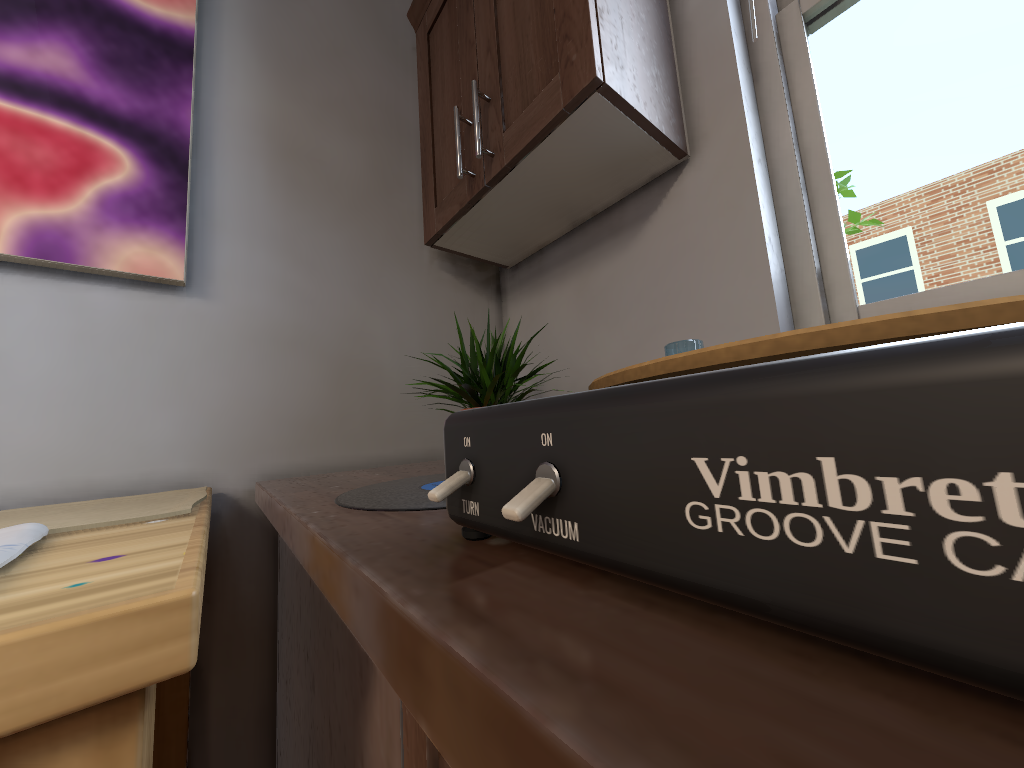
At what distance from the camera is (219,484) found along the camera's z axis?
0.710m

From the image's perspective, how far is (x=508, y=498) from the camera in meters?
0.191

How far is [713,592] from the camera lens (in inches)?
4.45

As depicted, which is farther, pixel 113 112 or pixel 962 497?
pixel 113 112

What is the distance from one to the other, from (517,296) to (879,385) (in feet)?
3.657

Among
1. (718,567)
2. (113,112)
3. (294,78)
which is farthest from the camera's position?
(294,78)

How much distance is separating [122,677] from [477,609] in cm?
17.3

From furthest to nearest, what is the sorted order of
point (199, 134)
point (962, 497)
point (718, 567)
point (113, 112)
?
1. point (199, 134)
2. point (113, 112)
3. point (718, 567)
4. point (962, 497)

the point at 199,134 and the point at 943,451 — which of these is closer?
the point at 943,451

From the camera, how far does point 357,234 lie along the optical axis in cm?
95.0

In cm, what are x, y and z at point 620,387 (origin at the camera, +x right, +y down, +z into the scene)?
(4.4, 0.1, 14.7)

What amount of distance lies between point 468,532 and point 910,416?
0.213m

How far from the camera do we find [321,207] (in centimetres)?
90.3

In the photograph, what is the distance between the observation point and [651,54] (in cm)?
68.6

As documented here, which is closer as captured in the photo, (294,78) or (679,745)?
(679,745)

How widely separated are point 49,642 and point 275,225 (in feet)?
2.935

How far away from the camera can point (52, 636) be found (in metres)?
0.157

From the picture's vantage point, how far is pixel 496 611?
0.465ft

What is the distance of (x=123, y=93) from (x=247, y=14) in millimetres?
389

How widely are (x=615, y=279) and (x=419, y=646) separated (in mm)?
863

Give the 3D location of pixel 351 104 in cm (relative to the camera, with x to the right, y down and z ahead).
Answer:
(-43.6, -75.9, 98.9)

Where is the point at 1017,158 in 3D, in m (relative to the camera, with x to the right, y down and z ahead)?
(10.930, -4.876, 7.882)

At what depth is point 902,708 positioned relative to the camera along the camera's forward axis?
0.084m
